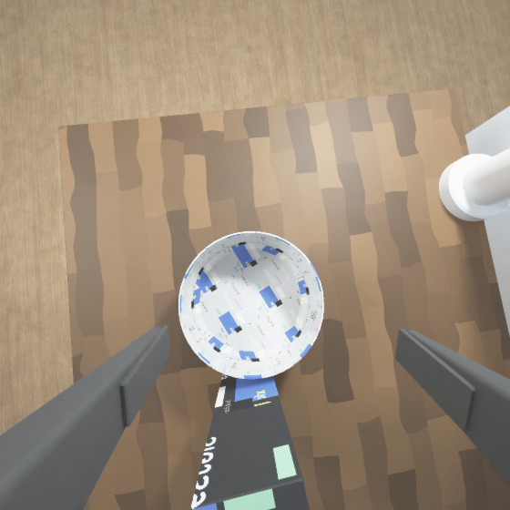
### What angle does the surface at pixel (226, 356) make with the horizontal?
around 75°

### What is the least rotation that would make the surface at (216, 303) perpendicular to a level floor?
around 90°

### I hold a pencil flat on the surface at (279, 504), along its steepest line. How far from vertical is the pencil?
around 90°

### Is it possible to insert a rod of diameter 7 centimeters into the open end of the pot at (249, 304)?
yes

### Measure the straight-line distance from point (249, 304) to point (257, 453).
around 17 centimeters

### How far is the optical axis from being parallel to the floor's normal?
around 6°

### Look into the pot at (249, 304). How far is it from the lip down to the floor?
around 6 centimeters

